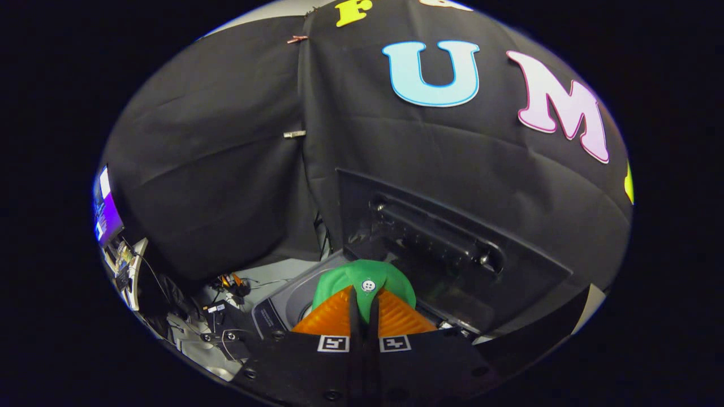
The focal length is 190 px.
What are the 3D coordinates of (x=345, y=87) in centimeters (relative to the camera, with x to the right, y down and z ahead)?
(-8.6, -56.2, 56.8)

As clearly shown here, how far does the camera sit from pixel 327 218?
3.333ft

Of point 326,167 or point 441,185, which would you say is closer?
point 441,185

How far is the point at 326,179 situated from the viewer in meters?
0.896

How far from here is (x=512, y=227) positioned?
436mm

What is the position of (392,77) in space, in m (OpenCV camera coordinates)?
(0.083, -0.501, 0.443)

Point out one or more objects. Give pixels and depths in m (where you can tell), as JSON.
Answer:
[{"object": "lid", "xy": [452, 243]}, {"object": "green garment", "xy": [362, 278]}, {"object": "washing machine", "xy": [276, 310], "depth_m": 0.281}]

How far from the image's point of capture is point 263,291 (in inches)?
38.19

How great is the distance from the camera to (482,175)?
445mm

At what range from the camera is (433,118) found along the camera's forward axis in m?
0.455

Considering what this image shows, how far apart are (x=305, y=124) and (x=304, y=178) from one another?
0.328 meters

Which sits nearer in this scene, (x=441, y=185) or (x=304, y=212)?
(x=441, y=185)

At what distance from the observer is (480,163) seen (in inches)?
17.01

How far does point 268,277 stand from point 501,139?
1.451m

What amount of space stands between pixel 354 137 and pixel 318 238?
2.574 ft

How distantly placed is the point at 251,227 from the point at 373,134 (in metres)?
0.856

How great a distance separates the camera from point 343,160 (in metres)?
0.782

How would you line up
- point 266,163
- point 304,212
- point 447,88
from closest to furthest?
point 447,88, point 266,163, point 304,212
